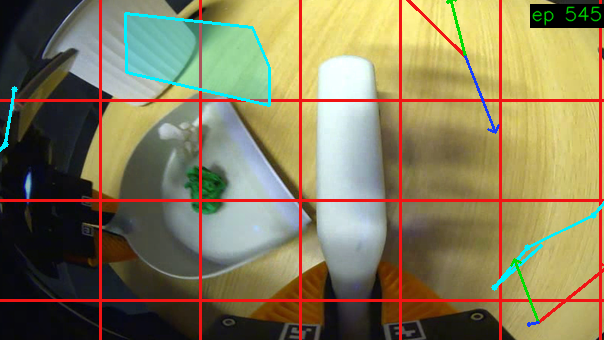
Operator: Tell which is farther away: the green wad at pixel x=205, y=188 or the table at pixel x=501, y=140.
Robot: The green wad
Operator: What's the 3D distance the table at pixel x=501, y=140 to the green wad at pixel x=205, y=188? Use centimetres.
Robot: About 23.9 centimeters
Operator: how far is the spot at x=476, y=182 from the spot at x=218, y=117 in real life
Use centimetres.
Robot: About 23.5 centimeters
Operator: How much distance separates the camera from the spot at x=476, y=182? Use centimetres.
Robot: About 13.0 centimeters
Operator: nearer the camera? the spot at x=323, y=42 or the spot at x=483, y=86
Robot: The spot at x=483, y=86
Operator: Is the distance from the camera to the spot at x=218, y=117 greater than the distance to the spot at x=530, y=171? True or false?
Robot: True
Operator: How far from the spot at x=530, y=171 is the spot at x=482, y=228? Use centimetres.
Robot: About 6.0 centimeters
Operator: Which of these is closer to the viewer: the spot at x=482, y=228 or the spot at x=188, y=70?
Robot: The spot at x=482, y=228
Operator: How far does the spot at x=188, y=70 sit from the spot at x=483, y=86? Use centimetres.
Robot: About 33.7 centimeters
